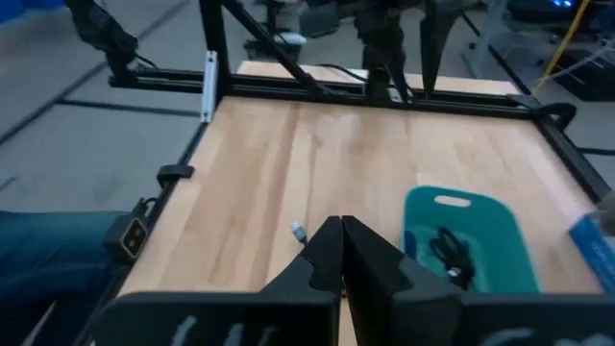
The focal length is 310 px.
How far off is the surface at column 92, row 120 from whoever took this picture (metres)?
2.05

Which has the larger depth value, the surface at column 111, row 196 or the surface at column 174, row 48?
surface at column 174, row 48

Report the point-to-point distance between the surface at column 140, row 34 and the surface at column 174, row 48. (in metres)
0.57

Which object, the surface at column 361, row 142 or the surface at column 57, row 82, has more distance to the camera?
surface at column 57, row 82

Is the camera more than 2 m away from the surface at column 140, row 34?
yes

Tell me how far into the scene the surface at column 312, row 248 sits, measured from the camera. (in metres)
0.08

